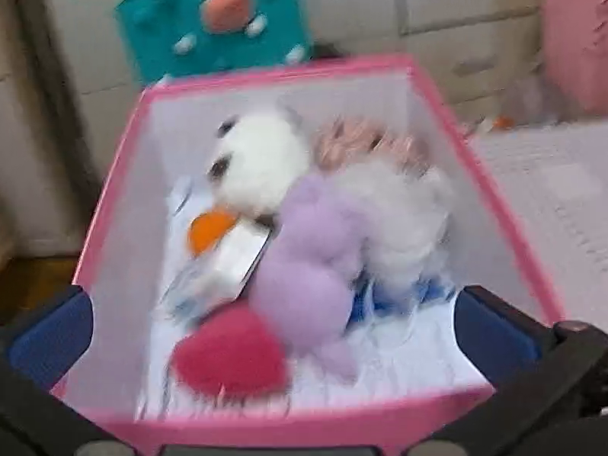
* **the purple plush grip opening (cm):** 5.8
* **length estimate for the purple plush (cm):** 10.5
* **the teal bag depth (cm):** 90.6
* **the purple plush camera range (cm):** 30.6
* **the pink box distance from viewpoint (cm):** 44.2
